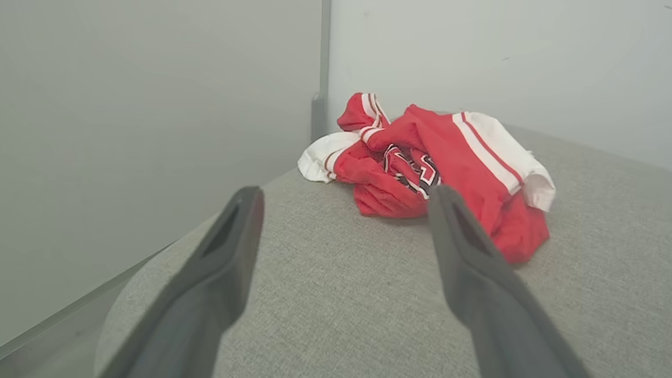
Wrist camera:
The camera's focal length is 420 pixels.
estimated depth of the surface at (153, 190) (cm): 72.6
camera proximity the surface at (25, 108) vs the surface at (122, 222): surface at (25, 108)
the surface at (163, 6) z-depth (cm): 61.8
the surface at (285, 160) farther than the surface at (291, 283) by (cm): 67.6
the surface at (290, 24) observed depth (cm): 82.9
point-to-point distance the surface at (153, 190)–the surface at (25, 108) (cm): 23.6
